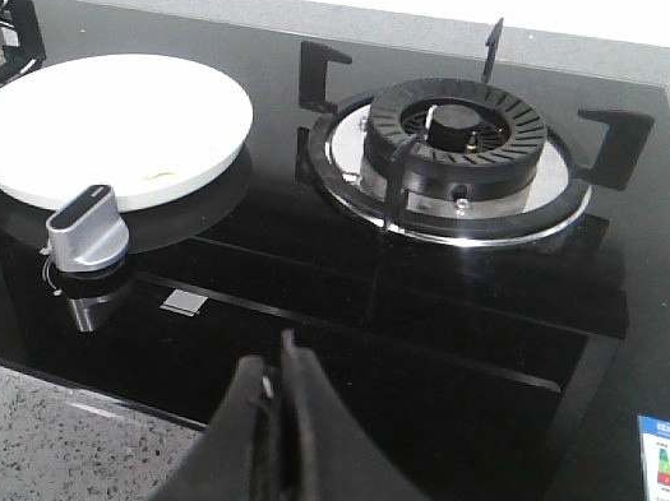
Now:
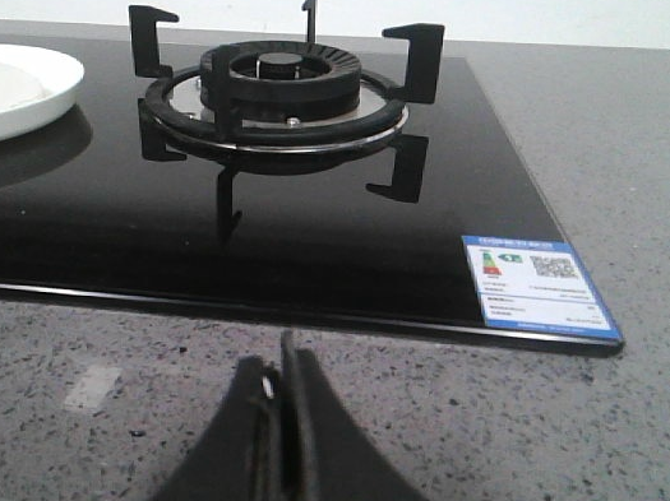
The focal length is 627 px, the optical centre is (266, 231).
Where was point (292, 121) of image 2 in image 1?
[462, 204]
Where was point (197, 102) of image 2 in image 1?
[360, 152]
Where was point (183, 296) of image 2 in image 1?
hidden
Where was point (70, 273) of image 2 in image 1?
hidden
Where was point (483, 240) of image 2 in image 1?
[661, 427]
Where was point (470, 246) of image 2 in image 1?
[646, 435]
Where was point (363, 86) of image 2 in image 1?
[542, 142]
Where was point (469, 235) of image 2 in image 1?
[646, 415]
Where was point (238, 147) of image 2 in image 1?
[400, 231]
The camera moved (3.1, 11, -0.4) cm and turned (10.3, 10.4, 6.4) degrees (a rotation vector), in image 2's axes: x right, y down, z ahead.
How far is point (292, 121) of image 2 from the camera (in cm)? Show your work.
Match in image 1: (462, 204)
Lens distortion: small
Without the rotation = (462, 204) rotated by (-10.3, -10.4, -6.4) degrees = (345, 301)
Parallax in y = 301 - 121 = 180 px
Pixels from centre = 301 - 231 = 70 px
Depth = (focal length · move down - pixels from centre · move ahead) / parallax = (627 · 11 - 70 · (-0.4)) / 180 = (6897 - (-28)) / 180 = 6925 / 180 = 38.5 cm
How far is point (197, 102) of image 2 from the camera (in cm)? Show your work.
Match in image 1: (360, 152)
Lens distortion: small
Without the rotation = (360, 152) rotated by (-10.3, -10.4, -6.4) degrees = (242, 262)
Parallax in y = 262 - 102 = 160 px
Pixels from centre = 262 - 231 = 31 px
Depth = (focal length · move down - pixels from centre · move ahead) / parallax = (627 · 11 - 31 · (-0.4)) / 160 = (6897 - (-12.4)) / 160 = 6909.4 / 160 = 43.2 cm
